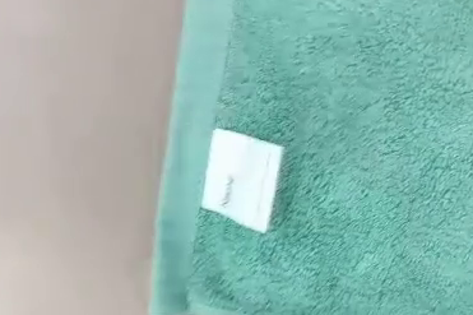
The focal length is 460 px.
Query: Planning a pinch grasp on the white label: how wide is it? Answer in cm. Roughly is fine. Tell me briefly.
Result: Around 3 cm across.
